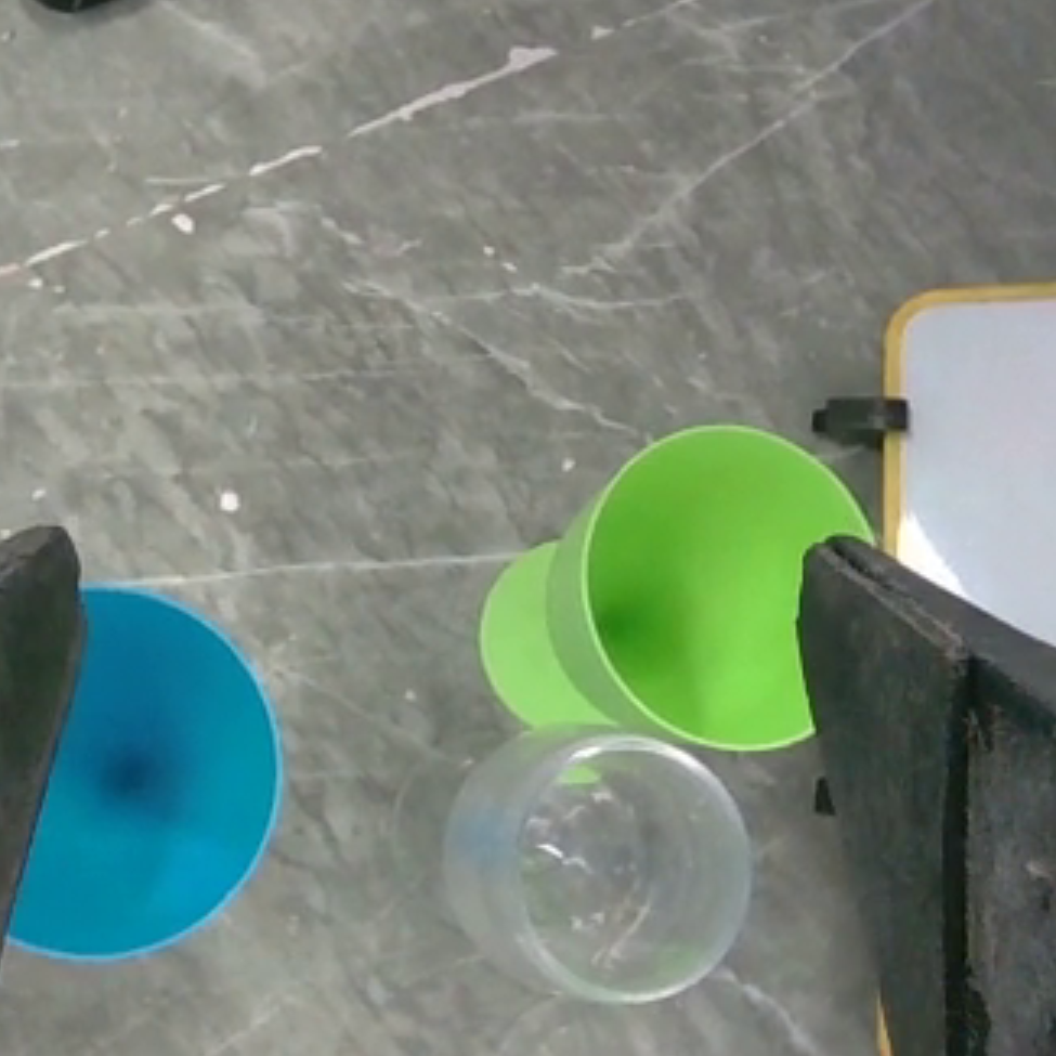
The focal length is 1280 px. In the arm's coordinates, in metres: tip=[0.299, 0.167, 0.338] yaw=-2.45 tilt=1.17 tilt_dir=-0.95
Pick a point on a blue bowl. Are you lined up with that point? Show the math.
Blue bowl: pixel (157, 817)
Going straight down, the gripper lands at: (317, 695)
Gap right in the image ≈ -0.049 m
Gap up in the image ≈ -0.040 m
Image right, in the arm's axes = (cos(yaw), sin(yaw)) = (cos(-2.45), sin(-2.45)) = (-0.770, -0.638)
Image up, in the arm's axes = (-sin(yaw), cos(yaw)) = (0.638, -0.770)
Move = gap right × image right + gap up × image up = -0.049 × (-0.770, -0.638) + (-0.040) × (0.638, -0.770) = (0.012, 0.062) m
Target = tip + move = (0.299, 0.167) + (0.012, 0.062) = (0.311, 0.229) m
Length of the move = √(0.012² + 0.062²) = 0.063 m
Lined up (within 0.02 m)? 0.063 ≥ 0.02, so no
